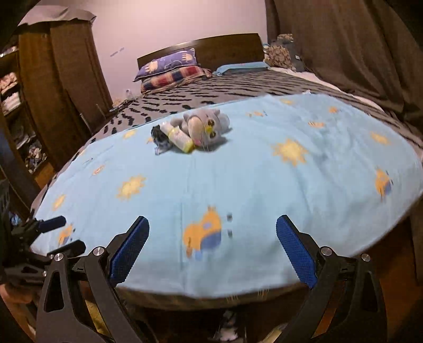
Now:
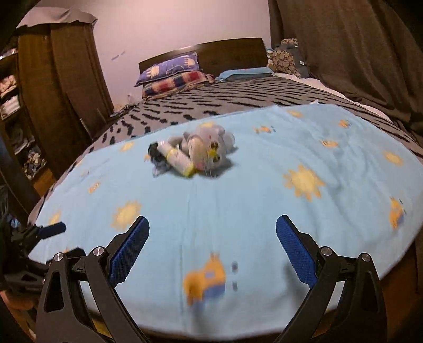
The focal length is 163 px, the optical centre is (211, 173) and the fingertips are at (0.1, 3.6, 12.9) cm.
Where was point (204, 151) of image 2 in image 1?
[201, 127]
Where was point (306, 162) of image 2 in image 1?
[293, 137]
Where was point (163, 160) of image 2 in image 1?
[165, 140]
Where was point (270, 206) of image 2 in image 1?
[259, 170]
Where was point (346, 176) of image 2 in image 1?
[330, 149]
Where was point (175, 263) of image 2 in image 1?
[175, 219]
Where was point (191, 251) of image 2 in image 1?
[190, 206]
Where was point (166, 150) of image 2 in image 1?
[168, 130]
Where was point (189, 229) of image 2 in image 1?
[189, 191]
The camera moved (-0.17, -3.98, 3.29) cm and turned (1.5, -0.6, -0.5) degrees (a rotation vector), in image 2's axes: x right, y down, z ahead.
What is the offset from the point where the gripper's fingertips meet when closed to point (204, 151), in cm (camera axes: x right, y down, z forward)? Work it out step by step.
Match in image 1: (201, 127)
Lens distortion: too large to triangulate
Depth ≈ 25.6 cm
Right of the camera = (x - centre x) * depth / focal length = (204 - 211) * 25.6 / 163 = -1.1 cm
Down from the camera = (y - centre y) * depth / focal length = (151 - 173) * 25.6 / 163 = -3.5 cm
From the fingertips = (right, down, depth) - fingertips = (-1.1, -3.5, 25.6) - (0.1, 3.6, 12.9) = (-1.2, -7.1, 12.7) cm
Is that point where the fingertips would close? no
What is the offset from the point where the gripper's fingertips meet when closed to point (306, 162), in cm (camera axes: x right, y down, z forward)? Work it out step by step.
Match in image 1: (293, 137)
Lens distortion: too large to triangulate
Depth ≈ 23.3 cm
Right of the camera ≈ 15.4 cm
Down from the camera ≈ -1.9 cm
From the fingertips = (right, down, depth) - fingertips = (15.4, -1.9, 23.3) - (0.1, 3.6, 12.9) = (15.3, -5.5, 10.4) cm
Is that point where the fingertips would close? no
